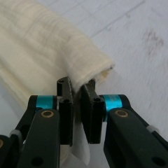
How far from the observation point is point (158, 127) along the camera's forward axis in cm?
11.2

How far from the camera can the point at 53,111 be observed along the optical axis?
0.231ft

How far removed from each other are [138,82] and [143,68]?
13 mm

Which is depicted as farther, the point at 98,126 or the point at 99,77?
the point at 99,77

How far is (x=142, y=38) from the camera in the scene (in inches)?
5.46

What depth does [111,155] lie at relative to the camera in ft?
0.229

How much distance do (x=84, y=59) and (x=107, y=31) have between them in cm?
4.3

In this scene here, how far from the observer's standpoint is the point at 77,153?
8.7cm

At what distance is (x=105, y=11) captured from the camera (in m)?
0.149

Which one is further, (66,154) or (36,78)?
(36,78)

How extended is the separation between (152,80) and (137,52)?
0.027 metres

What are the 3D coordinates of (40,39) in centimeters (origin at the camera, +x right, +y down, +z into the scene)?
(-4.2, -4.3, 14.2)

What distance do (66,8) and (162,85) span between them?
0.361 ft

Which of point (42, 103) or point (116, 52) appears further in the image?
point (116, 52)

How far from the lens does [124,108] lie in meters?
0.082

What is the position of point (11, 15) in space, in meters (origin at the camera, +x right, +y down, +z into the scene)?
(-0.079, -0.075, 0.155)

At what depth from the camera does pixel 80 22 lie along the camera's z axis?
5.64 inches

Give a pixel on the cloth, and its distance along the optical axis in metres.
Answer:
(25, 45), 0.141 metres
